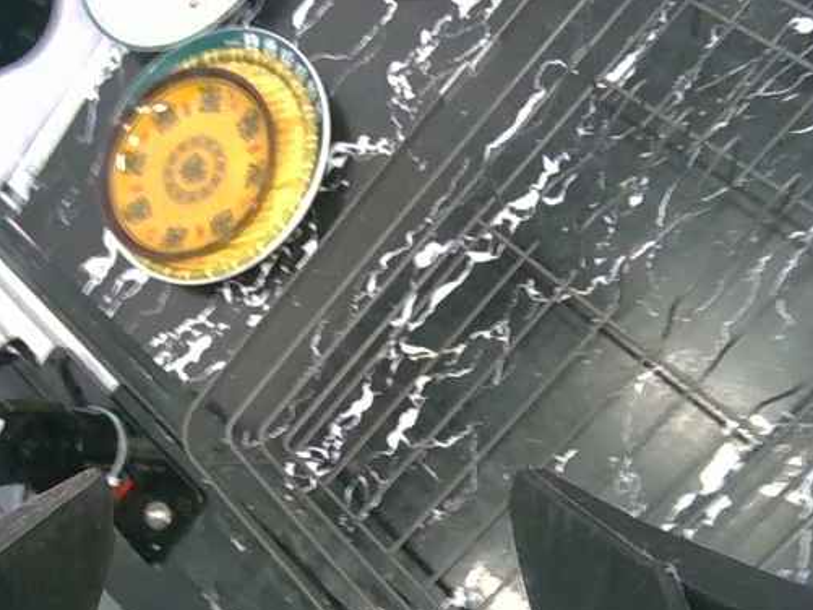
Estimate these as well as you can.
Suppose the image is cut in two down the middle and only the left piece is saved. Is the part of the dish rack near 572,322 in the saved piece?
No

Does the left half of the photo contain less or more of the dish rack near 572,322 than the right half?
Less

